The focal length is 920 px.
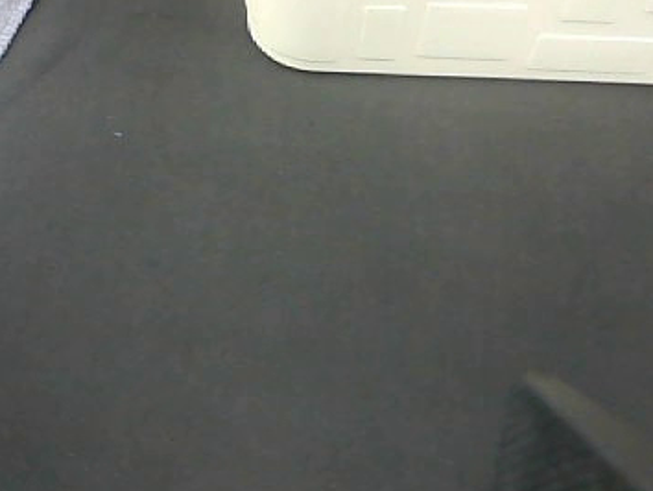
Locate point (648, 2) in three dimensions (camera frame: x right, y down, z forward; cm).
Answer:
(12.4, -9.4, 37.1)

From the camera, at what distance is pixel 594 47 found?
1.294 feet

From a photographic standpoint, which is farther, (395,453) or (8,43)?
(8,43)

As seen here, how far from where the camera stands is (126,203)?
37.2 cm

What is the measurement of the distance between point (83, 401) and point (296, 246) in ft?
0.332

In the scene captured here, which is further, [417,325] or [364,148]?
[364,148]

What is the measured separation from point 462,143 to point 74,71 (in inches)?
6.89

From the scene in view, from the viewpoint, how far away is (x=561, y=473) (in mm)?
106

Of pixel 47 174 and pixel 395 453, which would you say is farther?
pixel 47 174

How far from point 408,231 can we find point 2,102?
0.611 ft

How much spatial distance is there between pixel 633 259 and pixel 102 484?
218 mm

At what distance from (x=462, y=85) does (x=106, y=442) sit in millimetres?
217

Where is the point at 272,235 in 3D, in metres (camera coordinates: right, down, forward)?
(-0.022, -0.004, 0.370)

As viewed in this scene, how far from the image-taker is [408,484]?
1.060ft

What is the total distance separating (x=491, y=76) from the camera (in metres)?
0.414

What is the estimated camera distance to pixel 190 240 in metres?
0.365

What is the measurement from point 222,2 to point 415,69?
9.9cm

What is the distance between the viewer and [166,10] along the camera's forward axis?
1.411 feet

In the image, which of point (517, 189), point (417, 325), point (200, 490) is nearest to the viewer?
point (200, 490)

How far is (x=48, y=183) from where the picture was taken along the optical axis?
1.229ft

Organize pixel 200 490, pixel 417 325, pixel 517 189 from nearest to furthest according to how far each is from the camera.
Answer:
pixel 200 490 < pixel 417 325 < pixel 517 189

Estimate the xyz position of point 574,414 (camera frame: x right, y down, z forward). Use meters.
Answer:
(0.028, 0.019, 0.109)

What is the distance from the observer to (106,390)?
1.086 feet
